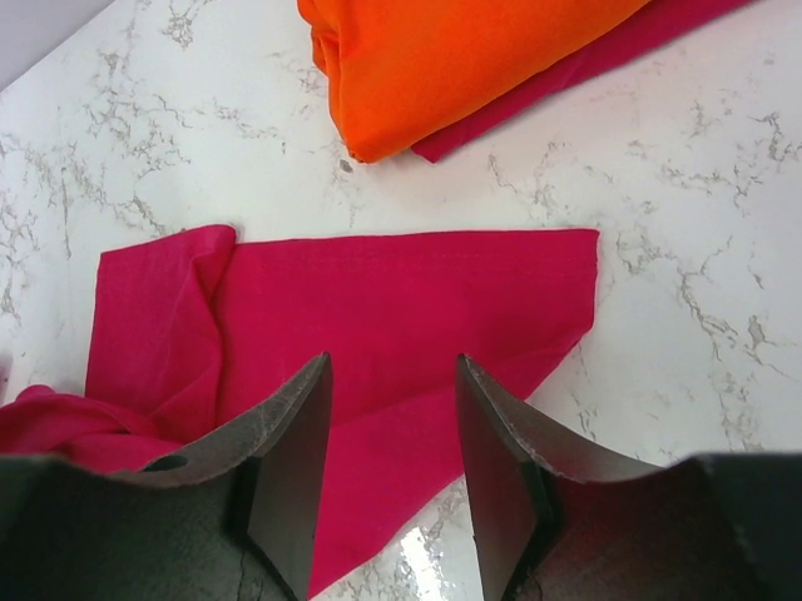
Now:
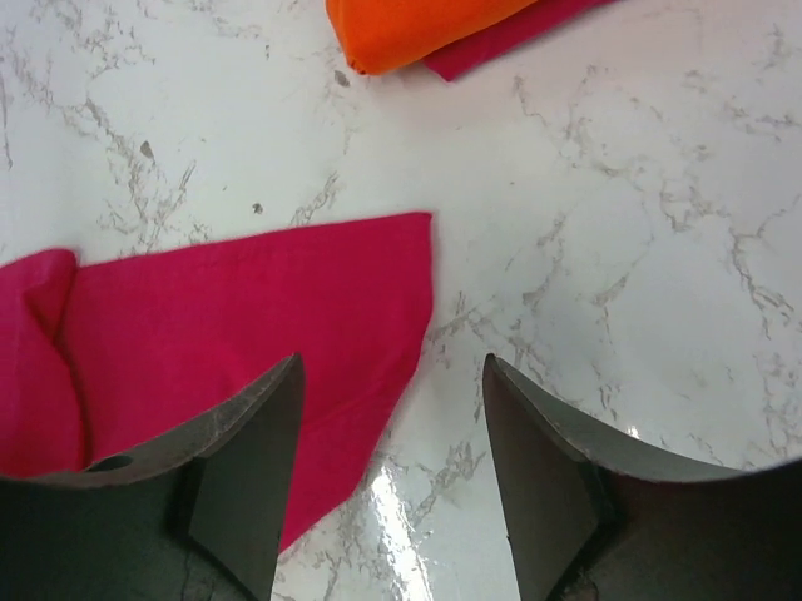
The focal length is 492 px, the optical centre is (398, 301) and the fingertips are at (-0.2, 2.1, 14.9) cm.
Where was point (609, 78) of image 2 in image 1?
[566, 151]
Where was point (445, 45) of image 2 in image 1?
[429, 135]
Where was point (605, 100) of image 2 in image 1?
[565, 170]
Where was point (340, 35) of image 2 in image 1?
[341, 133]
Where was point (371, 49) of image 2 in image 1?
[367, 143]
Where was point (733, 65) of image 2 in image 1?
[666, 135]
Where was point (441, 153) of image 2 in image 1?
[431, 222]
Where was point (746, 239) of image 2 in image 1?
[691, 276]
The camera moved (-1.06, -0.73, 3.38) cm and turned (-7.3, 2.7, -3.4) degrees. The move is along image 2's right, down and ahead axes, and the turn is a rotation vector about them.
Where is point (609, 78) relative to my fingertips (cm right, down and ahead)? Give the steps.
Same point in image 1: (566, 151)
Lens distortion: small
Corrected for the turn = (566, 151) rotated by (7.3, -2.7, 3.4) degrees = (558, 92)
Shift in x = 558 - 609 = -51 px
Pixels from centre = 558 - 398 = 160 px
Depth = (focal length * move right - pixels from centre * move ahead) / shift = (492 * (-1.06) - 160 * 3.38) / (-51) = (-521.52 - 540.8) / (-51) = -1062.32 / (-51) = 20.8 cm
Right of the camera ~ 9.0 cm
Down from the camera ~ -9.6 cm
From the fingertips = (right, down, depth) - fingertips = (9.0, -9.6, 20.8) - (-0.2, 2.1, 14.9) = (9.2, -11.7, 5.9) cm
If I closed now, would that point be between the fingertips? no
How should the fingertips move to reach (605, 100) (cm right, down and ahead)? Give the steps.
Same point in image 1: (565, 170)
Lens distortion: small
Corrected for the turn = (565, 170) rotated by (7.3, -2.7, 3.4) degrees = (555, 113)
Shift in x = 555 - 605 = -50 px
Pixels from centre = 555 - 398 = 157 px
Depth = (focal length * move right - pixels from centre * move ahead) / shift = (492 * (-1.06) - 157 * 3.38) / (-50) = (-521.52 - 530.66) / (-50) = -1052.18 / (-50) = 21.0 cm
Right of the camera = (x - centre x) * depth / focal length = (605 - 398) * 21.0 / 492 = 8.8 cm
Down from the camera = (y - centre y) * depth / focal length = (100 - 301) * 21.0 / 492 = -8.6 cm
From the fingertips = (right, down, depth) - fingertips = (8.8, -8.6, 21.0) - (-0.2, 2.1, 14.9) = (9.0, -10.7, 6.1) cm
If I closed now, would that point be between the fingertips? no
